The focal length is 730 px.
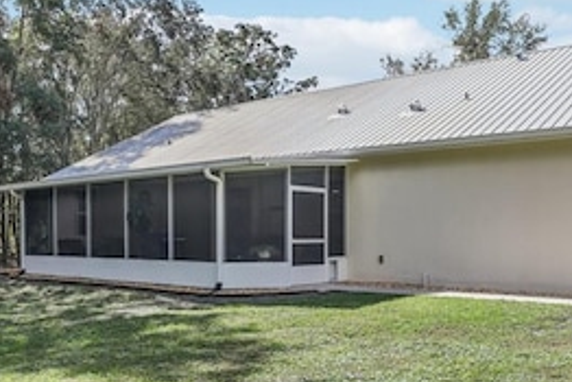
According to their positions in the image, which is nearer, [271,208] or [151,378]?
[151,378]

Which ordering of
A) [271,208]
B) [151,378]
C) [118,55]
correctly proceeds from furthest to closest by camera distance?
[118,55] → [271,208] → [151,378]

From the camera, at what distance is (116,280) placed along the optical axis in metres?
15.7

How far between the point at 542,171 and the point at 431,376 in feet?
22.2

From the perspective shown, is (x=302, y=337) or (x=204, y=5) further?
(x=204, y=5)

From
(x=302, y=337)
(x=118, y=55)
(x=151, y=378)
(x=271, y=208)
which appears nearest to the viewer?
(x=151, y=378)

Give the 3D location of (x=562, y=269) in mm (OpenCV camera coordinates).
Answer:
(4448, 1280, 11628)

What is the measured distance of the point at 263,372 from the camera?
6.54 meters

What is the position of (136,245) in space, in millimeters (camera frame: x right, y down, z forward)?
(-3149, 1177, 15376)

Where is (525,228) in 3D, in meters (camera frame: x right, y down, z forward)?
(3.96, 0.63, 12.03)

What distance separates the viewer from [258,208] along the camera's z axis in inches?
527

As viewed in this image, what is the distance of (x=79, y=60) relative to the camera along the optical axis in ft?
96.5

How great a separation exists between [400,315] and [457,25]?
87.7ft

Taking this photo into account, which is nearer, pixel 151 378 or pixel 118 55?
pixel 151 378

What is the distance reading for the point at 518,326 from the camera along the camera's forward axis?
8274 mm

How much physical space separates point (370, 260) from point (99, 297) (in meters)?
5.15

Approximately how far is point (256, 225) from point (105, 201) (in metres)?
4.54

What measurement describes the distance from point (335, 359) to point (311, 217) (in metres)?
6.79

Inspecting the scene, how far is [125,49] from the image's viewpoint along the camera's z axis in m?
31.5

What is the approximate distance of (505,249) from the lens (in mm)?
12244

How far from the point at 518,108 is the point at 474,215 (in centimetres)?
199

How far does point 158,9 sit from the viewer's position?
105ft

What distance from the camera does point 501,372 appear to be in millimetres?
6119
